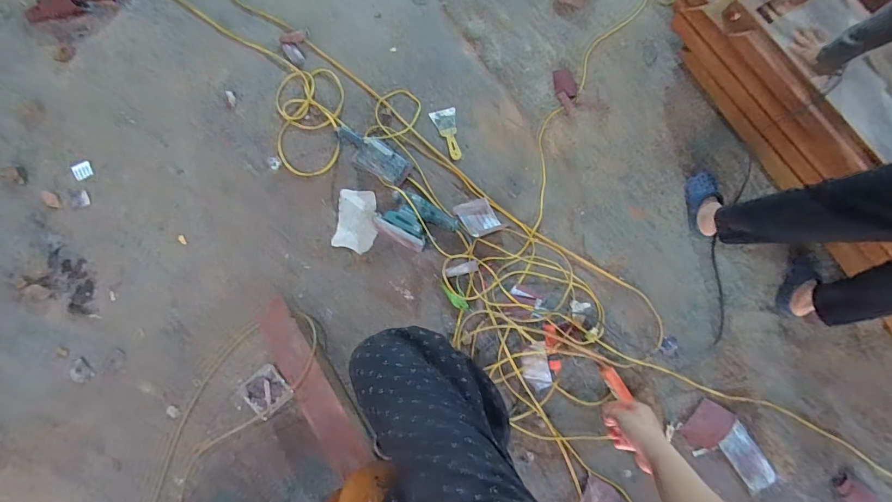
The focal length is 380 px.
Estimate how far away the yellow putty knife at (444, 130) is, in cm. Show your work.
Opposite edges: (441, 109), (454, 161)
Real size across the view ≈ 19.1 cm
Apparent size = √((454 - 441)² + (161 - 109)²) = 54 px
Depth = focal length · real size / apparent size = 380 · 19.1 / 54 = 134.4 cm
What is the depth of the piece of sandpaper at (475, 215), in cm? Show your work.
Opposite edges: (467, 201), (488, 234)
Real size across the view ≈ 13.1 cm
Apparent size = √((488 - 467)² + (234 - 201)²) = 39 px
Depth = focal length · real size / apparent size = 380 · 13.1 / 39 = 127.6 cm
